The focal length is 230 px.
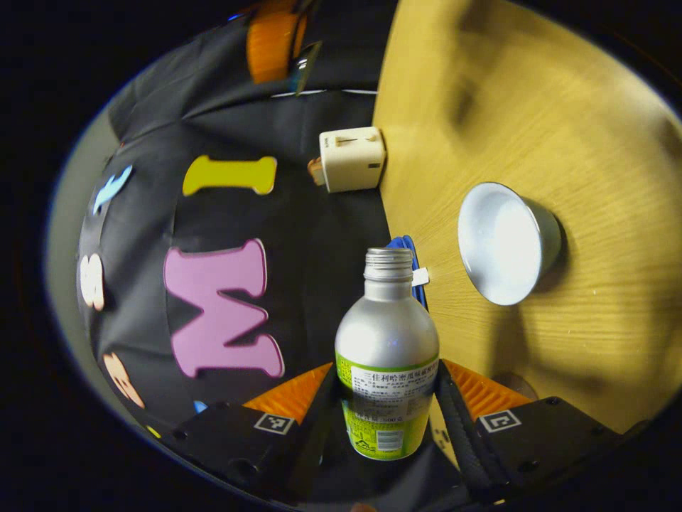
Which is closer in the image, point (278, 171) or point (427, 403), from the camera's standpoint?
point (427, 403)

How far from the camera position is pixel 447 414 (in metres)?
0.075

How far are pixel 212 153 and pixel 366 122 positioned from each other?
476 mm

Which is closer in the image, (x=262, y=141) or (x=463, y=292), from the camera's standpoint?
(x=463, y=292)

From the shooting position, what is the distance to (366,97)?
478 millimetres

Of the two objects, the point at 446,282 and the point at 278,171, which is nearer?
the point at 446,282

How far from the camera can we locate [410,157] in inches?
13.01

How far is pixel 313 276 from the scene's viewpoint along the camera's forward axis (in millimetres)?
513

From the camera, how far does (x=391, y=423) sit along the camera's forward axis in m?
0.094

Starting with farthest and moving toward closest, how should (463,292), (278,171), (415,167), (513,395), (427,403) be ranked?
(278,171), (415,167), (463,292), (427,403), (513,395)

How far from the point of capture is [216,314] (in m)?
0.450

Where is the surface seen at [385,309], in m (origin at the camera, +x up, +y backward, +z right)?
(-0.029, -0.105, 0.021)

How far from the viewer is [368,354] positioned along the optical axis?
9.6 centimetres

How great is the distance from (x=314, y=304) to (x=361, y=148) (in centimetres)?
41.2

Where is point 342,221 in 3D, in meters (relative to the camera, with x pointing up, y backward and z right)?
(0.097, -0.563, 0.001)

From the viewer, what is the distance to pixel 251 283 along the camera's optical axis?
48.0 centimetres

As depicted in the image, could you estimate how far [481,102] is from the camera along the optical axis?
0.394 ft

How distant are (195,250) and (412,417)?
586 mm

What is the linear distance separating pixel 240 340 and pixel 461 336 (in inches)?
17.28

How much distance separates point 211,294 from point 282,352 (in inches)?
8.63

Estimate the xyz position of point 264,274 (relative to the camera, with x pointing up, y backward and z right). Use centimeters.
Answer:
(-4.7, -49.4, -17.5)

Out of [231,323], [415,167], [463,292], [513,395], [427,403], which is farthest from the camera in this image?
[231,323]

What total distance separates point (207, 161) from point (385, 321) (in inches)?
29.37
